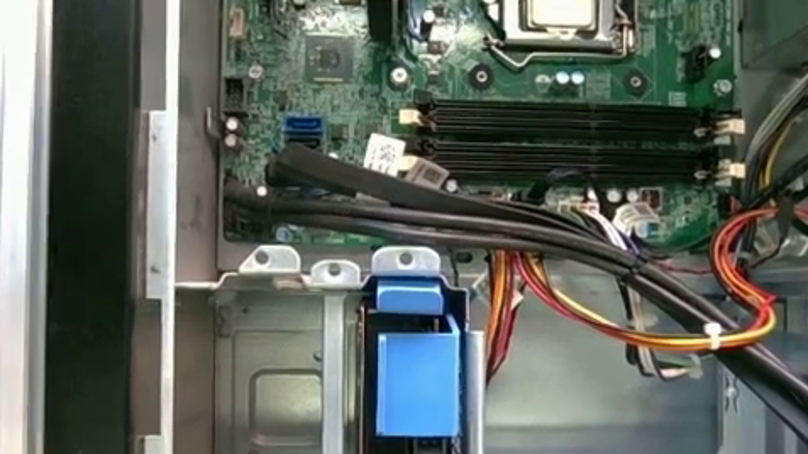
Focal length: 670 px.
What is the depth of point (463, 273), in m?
0.284
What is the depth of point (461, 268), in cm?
28.7
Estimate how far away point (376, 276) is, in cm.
17.2
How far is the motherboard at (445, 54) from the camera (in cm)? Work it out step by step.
Actual span ≈ 24.6 cm
Opposite edges: (224, 54), (732, 54)
Apparent span = 732 - 224 = 508 px
Distance from the camera = focal length * actual span / apparent span = 670 * 24.6 / 508 = 32.4 cm
